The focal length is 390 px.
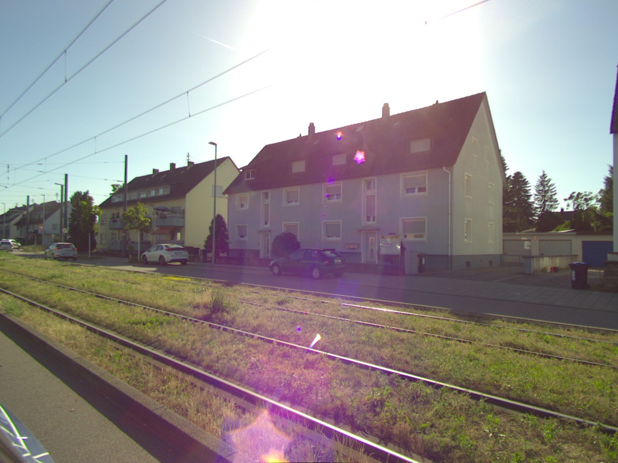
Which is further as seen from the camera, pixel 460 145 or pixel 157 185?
pixel 157 185

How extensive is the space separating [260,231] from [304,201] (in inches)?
219

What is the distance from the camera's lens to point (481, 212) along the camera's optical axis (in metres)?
26.0

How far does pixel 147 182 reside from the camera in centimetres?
5731

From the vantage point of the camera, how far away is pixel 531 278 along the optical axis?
17405 millimetres

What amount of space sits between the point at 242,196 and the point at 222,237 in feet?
16.8

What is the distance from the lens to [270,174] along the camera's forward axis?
35067 mm

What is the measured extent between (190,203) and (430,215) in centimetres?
2882

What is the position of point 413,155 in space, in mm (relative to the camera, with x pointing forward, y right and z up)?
(24972, 6805, 4831)

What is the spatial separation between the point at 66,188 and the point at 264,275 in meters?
42.8

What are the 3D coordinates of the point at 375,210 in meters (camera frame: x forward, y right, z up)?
(26.06, 4.50, 1.35)

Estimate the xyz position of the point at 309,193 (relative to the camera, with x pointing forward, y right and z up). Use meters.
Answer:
(30.16, 0.07, 2.93)

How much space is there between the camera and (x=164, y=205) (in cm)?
4598

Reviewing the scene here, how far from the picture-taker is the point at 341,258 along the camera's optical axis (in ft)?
56.0

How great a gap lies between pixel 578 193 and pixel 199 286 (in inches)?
2959

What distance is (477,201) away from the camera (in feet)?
83.9

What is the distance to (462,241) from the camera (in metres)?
23.5

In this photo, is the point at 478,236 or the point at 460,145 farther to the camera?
the point at 478,236

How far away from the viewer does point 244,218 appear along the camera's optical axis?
35.6 metres

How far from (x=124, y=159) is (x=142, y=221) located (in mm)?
11763

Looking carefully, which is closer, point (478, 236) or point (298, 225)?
point (478, 236)

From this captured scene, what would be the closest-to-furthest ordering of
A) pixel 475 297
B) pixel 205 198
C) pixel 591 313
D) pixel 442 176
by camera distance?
1. pixel 591 313
2. pixel 475 297
3. pixel 442 176
4. pixel 205 198

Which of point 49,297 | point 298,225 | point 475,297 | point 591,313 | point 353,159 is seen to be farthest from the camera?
point 298,225
